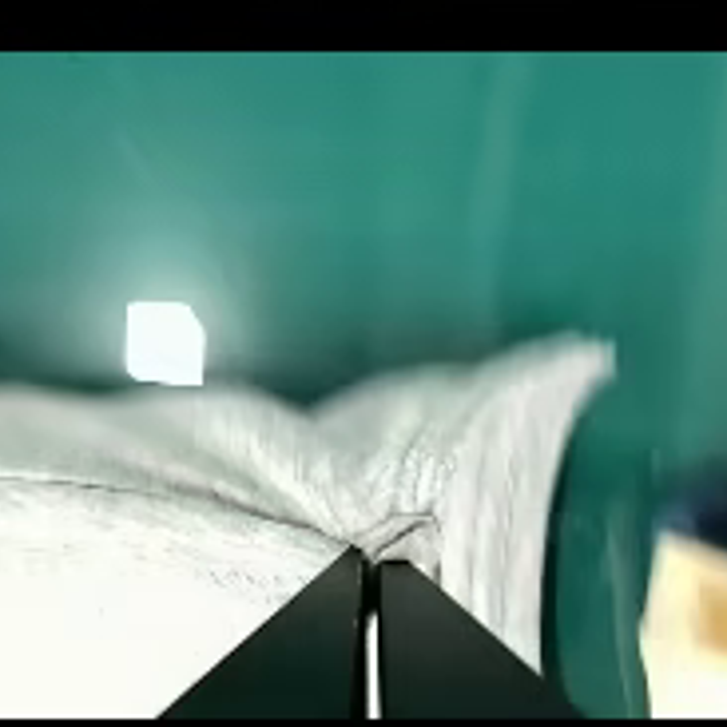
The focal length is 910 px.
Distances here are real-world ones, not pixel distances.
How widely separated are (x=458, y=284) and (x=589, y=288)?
0.039 meters

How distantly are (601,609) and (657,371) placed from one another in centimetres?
7.5

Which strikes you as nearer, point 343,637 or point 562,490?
point 343,637

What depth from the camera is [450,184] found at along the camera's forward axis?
278mm

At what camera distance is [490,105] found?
0.904ft

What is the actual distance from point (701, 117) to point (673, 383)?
7.6 cm

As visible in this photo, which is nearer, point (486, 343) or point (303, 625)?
point (303, 625)

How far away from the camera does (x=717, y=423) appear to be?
0.275m

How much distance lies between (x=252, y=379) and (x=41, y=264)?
7.7 cm

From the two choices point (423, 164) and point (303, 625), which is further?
point (423, 164)

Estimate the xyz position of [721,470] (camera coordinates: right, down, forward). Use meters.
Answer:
(0.106, 0.032, 0.275)

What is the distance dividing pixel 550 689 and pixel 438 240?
7.30 inches

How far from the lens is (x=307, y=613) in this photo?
13.2 centimetres

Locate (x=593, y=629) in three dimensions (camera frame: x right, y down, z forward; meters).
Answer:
(0.072, 0.083, 0.282)

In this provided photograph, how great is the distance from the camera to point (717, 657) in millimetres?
275

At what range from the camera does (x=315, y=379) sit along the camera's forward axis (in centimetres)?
28.2

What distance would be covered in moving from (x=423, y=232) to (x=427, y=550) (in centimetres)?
9.5

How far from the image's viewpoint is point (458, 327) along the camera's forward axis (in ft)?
0.918

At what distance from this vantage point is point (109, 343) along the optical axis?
289 millimetres

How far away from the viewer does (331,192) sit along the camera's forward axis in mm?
281

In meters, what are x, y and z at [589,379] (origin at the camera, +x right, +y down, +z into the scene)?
(0.067, 0.005, 0.275)
